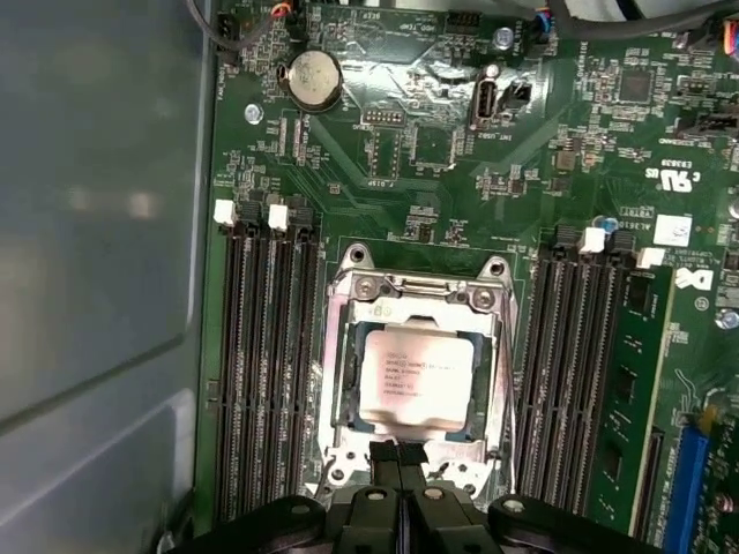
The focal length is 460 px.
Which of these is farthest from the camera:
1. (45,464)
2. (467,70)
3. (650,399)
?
(467,70)

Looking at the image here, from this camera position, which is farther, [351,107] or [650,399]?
[351,107]

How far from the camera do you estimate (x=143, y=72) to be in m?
0.137

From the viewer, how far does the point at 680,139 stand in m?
0.173

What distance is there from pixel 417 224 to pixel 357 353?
0.057m

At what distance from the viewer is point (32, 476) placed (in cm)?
10.7

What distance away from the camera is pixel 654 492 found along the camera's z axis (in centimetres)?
18.2

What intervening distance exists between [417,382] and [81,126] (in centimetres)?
13.8

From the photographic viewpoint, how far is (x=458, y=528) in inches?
3.62

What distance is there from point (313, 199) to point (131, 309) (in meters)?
0.079

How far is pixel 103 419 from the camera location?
0.133 m

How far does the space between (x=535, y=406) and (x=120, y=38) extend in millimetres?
190

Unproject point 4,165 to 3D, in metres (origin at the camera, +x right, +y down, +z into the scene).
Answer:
(-0.074, -0.024, 0.091)

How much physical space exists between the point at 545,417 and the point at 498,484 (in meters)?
0.035

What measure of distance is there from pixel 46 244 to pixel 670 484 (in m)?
0.236

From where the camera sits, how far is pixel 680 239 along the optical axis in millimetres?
177

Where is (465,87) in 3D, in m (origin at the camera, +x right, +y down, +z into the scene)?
(0.037, -0.076, 0.176)

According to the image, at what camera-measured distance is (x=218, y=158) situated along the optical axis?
18.4cm

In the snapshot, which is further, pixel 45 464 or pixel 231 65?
pixel 231 65

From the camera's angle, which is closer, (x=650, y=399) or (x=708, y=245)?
(x=650, y=399)

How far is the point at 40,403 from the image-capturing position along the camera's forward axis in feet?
0.353

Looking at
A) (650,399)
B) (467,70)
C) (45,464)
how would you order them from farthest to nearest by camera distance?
(467,70)
(650,399)
(45,464)

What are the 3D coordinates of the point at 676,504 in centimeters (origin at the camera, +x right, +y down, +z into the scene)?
(12.6, 9.2, 18.6)
